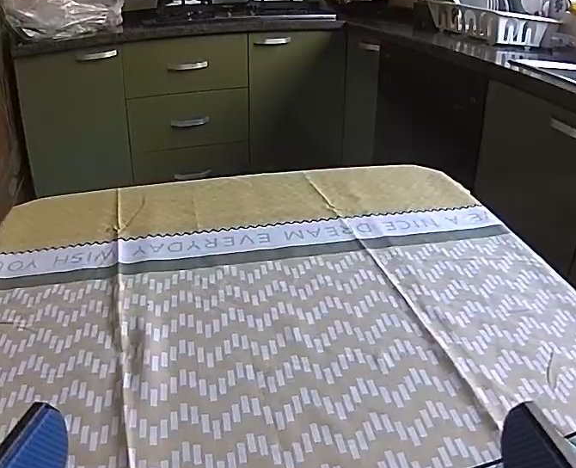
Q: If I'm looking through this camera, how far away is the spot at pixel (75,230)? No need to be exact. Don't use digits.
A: fifty-seven centimetres
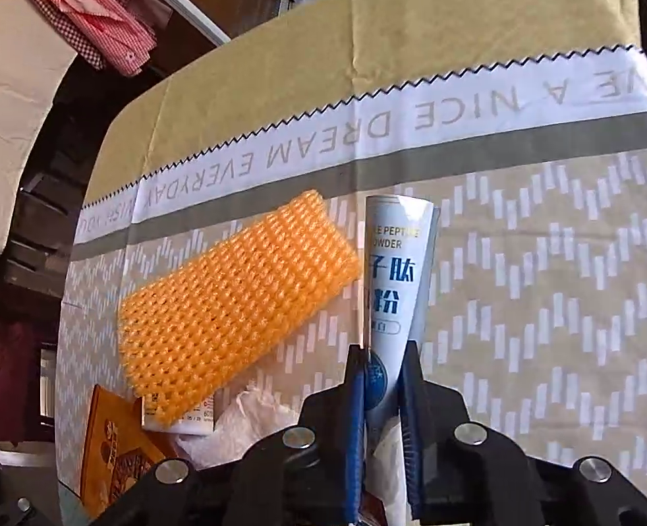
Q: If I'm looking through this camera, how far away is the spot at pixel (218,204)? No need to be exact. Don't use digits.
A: thirty centimetres
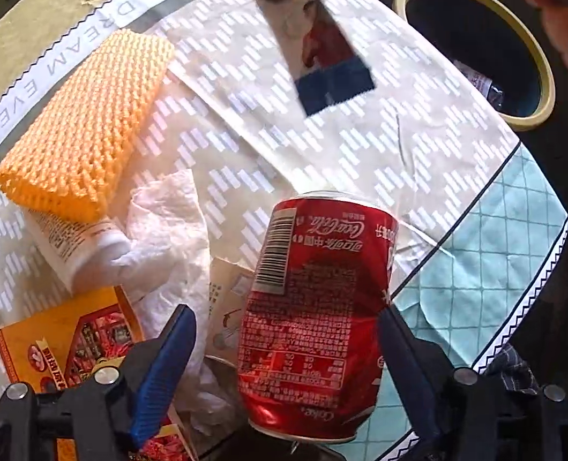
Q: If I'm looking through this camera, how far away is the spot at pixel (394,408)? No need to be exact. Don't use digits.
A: nineteen centimetres
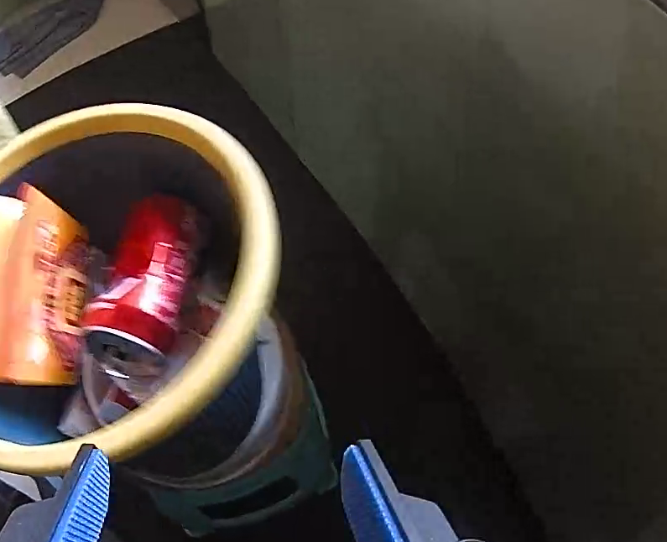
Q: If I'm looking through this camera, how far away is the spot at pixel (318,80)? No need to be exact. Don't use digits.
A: seventy-five centimetres
